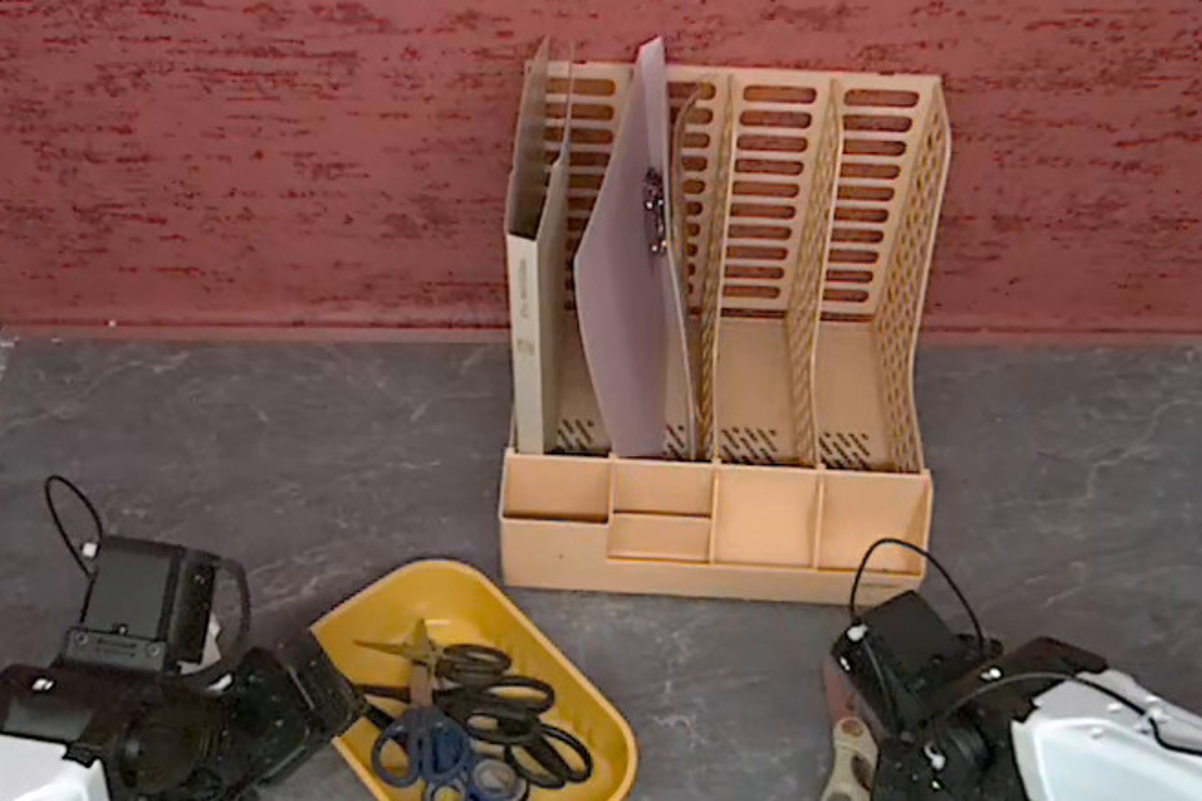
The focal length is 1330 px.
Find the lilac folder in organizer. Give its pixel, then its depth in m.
(644, 384), 1.099 m
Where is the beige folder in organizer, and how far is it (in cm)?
(532, 380), 96.2 cm
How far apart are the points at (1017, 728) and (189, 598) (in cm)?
41.8
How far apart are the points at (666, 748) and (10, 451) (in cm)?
61.9
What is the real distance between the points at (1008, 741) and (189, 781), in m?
0.422
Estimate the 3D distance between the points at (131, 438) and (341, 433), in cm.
18.4
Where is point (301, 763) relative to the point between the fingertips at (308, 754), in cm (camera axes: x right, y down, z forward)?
1.3, -1.5, -9.4
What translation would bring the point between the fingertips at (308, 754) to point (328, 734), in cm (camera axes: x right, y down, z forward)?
2.8, -3.1, -8.9
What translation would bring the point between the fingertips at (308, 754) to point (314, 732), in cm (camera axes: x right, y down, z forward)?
2.1, -3.4, -9.7
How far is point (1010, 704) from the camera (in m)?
0.644
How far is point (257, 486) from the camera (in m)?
1.128
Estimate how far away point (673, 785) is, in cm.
96.0
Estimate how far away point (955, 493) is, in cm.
112.9
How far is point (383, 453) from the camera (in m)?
1.155
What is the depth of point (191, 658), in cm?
69.2
